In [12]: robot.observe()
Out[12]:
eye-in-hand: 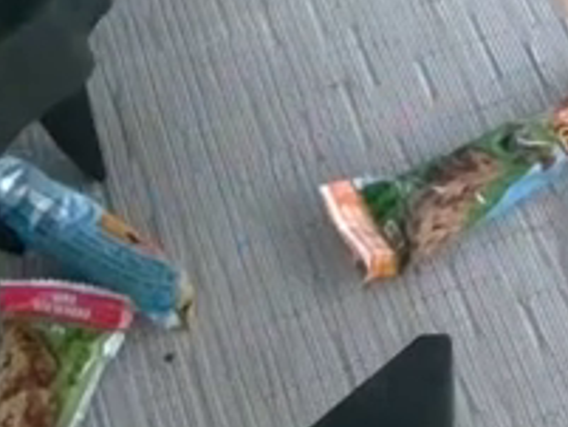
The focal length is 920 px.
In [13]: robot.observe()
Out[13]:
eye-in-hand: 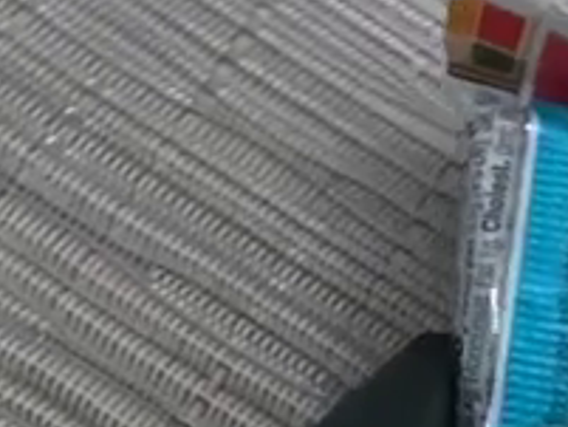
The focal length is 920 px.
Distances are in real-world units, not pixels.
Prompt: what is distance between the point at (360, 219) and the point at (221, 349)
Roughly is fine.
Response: 2 centimeters

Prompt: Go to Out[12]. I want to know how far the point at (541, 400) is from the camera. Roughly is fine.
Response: 32 centimeters

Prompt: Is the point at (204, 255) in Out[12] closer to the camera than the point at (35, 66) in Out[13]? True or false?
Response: False

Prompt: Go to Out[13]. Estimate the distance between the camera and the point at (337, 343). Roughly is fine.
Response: 11 centimeters

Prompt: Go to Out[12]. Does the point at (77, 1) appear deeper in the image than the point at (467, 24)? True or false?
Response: False

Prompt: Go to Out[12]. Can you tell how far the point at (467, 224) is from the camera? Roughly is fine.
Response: 34 centimeters

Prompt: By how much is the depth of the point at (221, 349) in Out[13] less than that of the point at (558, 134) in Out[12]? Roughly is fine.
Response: 24 centimeters

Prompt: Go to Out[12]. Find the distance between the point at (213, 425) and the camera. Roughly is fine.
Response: 33 centimeters

